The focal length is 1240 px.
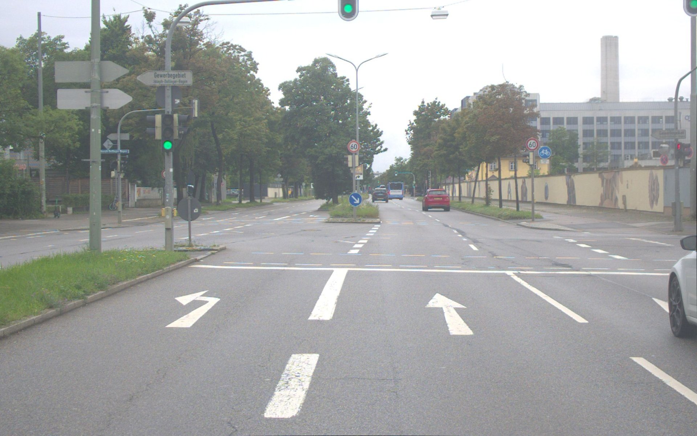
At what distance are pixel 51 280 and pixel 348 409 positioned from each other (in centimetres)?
816

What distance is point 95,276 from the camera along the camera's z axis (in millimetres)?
17047

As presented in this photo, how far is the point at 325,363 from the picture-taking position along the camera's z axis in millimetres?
10780

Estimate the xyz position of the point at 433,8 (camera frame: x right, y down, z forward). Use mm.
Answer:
(3562, -8277, 50549)

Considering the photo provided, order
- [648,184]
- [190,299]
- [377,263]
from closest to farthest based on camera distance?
1. [190,299]
2. [377,263]
3. [648,184]

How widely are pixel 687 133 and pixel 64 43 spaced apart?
150 feet

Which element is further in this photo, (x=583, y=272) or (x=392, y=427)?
(x=583, y=272)

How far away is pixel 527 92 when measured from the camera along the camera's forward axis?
6336 cm

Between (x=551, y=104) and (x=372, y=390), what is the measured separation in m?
55.3

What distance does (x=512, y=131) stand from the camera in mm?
62404

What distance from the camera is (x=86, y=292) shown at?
15673mm

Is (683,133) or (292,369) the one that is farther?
(683,133)

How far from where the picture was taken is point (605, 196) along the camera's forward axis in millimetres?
74951

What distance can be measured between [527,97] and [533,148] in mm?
7970

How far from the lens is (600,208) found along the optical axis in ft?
250

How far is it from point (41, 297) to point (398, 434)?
24.4 ft

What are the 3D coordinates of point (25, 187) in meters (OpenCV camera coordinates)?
(-17.42, -1.42, 67.60)

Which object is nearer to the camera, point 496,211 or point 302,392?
point 302,392

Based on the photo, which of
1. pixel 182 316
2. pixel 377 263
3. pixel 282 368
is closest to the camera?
pixel 282 368

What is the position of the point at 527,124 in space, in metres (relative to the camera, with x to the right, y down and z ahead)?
(9.23, -4.52, 63.46)

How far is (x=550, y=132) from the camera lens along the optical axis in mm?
63571

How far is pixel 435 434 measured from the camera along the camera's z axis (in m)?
7.83

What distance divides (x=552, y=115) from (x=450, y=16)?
13575 millimetres
